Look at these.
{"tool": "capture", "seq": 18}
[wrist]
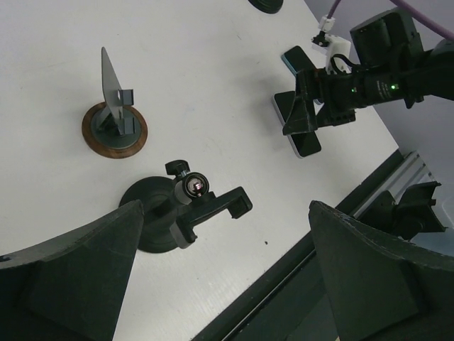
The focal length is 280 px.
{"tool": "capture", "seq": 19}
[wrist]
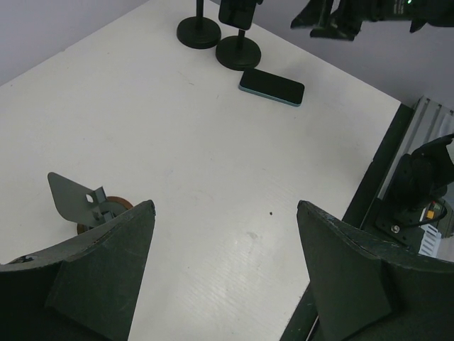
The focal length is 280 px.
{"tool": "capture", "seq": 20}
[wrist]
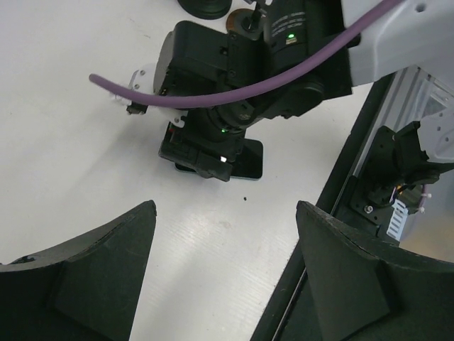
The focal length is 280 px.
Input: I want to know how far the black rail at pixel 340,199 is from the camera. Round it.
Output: 49cm
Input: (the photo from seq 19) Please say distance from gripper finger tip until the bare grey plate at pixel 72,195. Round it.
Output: 28cm
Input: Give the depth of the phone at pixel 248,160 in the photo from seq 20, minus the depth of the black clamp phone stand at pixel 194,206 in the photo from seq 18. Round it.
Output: 22cm
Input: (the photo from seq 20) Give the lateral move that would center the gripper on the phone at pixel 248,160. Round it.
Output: 3cm right
